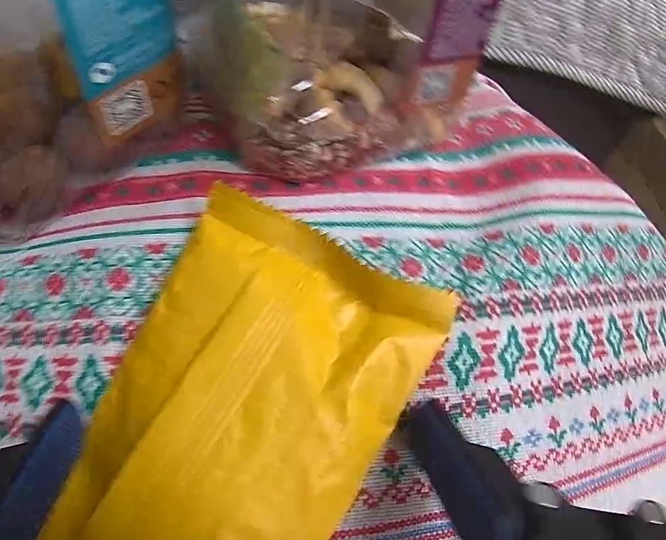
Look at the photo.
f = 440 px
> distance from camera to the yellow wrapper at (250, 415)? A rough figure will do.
8 cm.
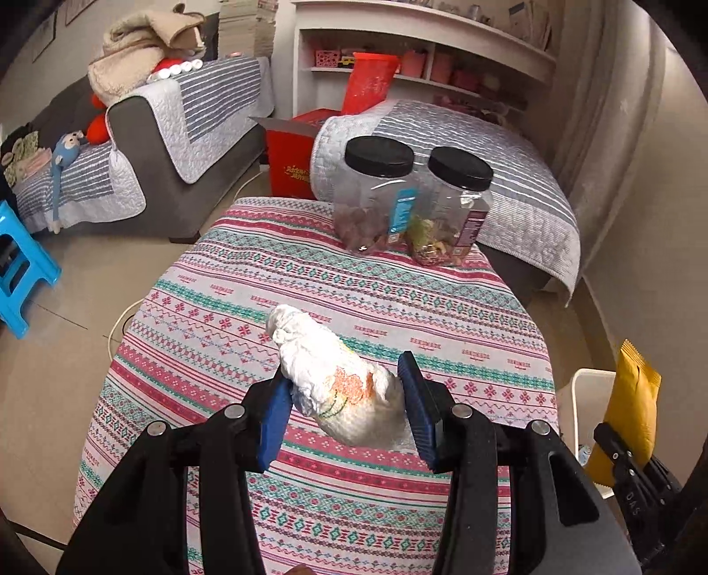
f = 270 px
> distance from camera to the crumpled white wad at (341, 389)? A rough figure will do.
11 cm.
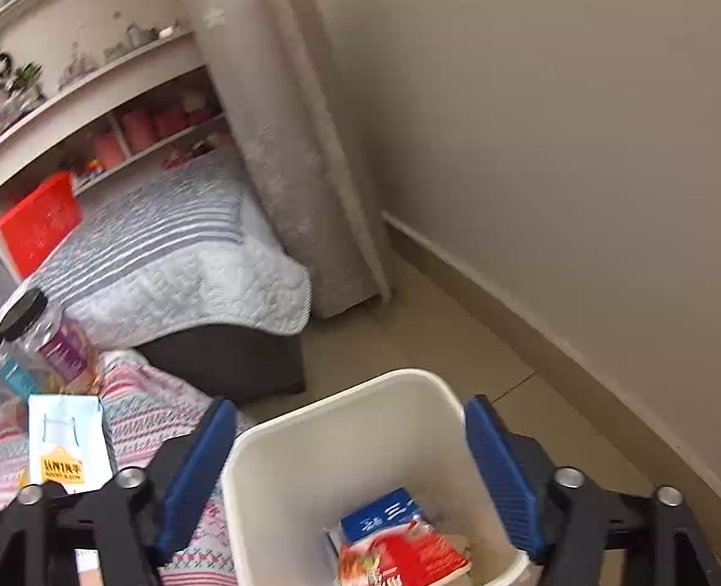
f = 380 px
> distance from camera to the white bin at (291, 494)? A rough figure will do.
39 cm.
